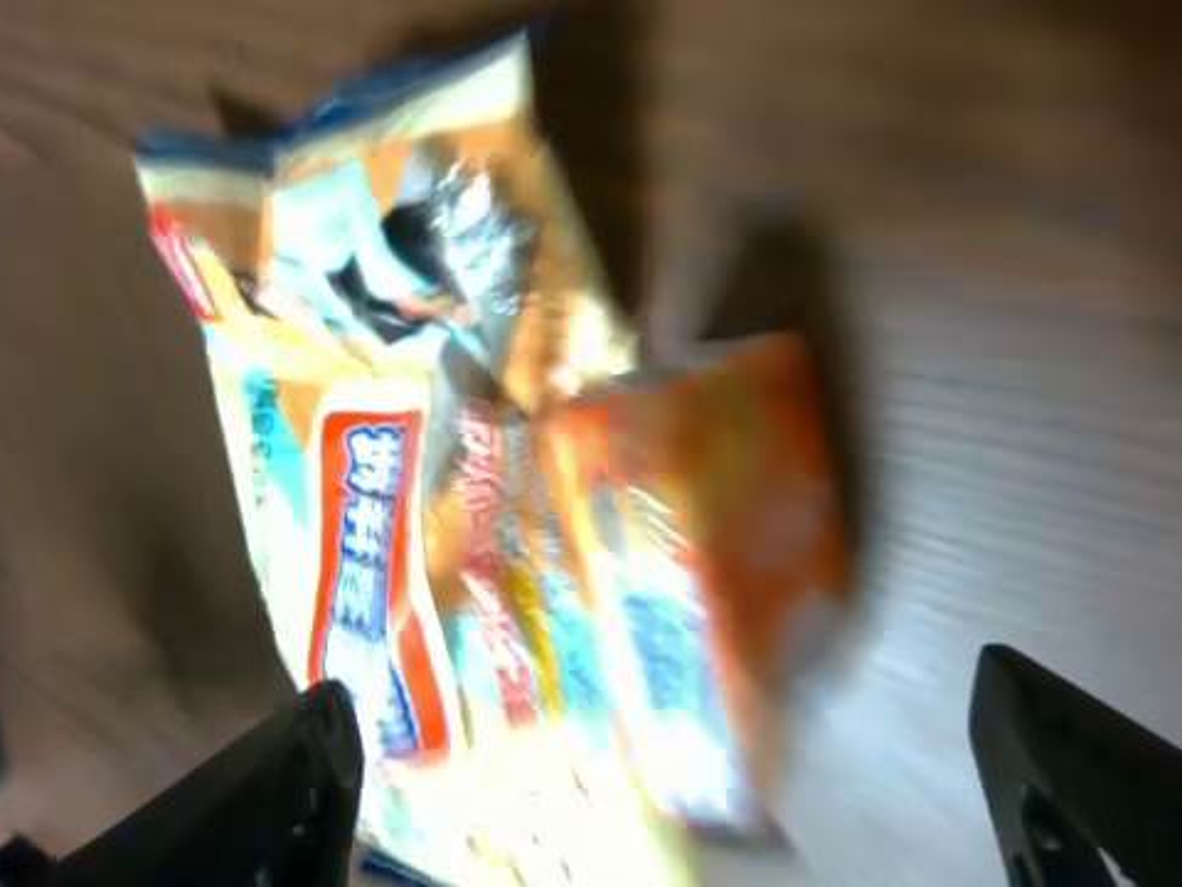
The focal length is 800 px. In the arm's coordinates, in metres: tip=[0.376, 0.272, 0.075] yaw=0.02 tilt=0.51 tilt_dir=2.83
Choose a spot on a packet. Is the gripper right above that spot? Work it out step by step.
Packet: at (688, 457)
Spot straight below the gripper: (747, 609)
Offset right in the picture: about -0.008 m
Offset up in the picture: about 0.025 m
Picture right, in the arm's axes = (cos(yaw), sin(yaw)) = (cos(0.02), sin(0.02)) = (1.000, 0.020)
Picture up, in the arm's axes = (-sin(yaw), cos(yaw)) = (-0.020, 1.000)
Move = offset right * picture right + offset up * picture up = -0.008 * (1.000, 0.020) + 0.025 * (-0.020, 1.000) = (-0.009, 0.025) m
New position = tip + move = (0.376, 0.272) + (-0.009, 0.025) = (0.367, 0.297) m
Distance to move = sqrt((-0.009)^2 + 0.025^2) = 0.027 m
Lined up (within 0.02 m)? 0.027 >= 0.02, so no
